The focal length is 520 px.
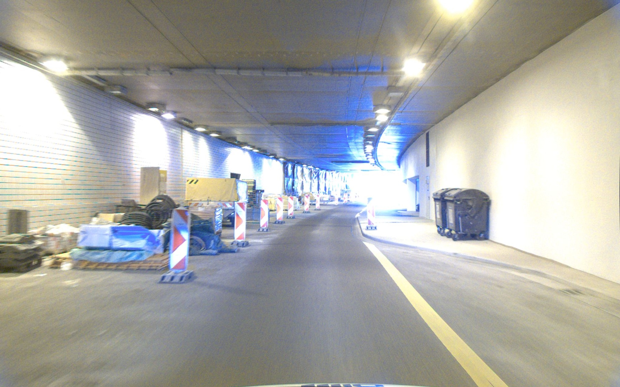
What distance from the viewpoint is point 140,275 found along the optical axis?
922cm

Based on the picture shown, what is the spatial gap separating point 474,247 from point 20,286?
10133 mm

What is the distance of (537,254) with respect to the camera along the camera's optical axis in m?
11.8

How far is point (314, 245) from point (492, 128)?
6.05 meters

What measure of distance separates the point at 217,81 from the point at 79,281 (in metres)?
7.56

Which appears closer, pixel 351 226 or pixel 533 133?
pixel 533 133

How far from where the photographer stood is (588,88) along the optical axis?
9465mm

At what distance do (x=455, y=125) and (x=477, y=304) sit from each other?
44.3 feet

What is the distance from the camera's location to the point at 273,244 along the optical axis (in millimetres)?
15223

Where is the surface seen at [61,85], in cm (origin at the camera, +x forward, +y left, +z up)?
(1371, 668, 263)

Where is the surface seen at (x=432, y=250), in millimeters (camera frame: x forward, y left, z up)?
(13779, -3105, -1520)

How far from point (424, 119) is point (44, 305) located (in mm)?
17776

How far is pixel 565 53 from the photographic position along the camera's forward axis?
409 inches

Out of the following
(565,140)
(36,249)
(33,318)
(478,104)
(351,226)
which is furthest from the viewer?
(351,226)

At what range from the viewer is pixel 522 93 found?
12655 mm

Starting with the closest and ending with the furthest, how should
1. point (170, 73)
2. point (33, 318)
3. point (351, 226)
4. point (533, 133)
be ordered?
point (33, 318) < point (533, 133) < point (170, 73) < point (351, 226)

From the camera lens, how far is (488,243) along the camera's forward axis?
14.4 m

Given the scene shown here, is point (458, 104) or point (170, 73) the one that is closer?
point (170, 73)

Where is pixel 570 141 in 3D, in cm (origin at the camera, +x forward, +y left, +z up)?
(1019, -499, 91)

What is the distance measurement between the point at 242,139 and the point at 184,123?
777 centimetres

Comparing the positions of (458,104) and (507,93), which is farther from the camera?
(458,104)

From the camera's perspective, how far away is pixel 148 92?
1650 cm

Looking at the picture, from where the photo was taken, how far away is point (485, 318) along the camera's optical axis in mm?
6404
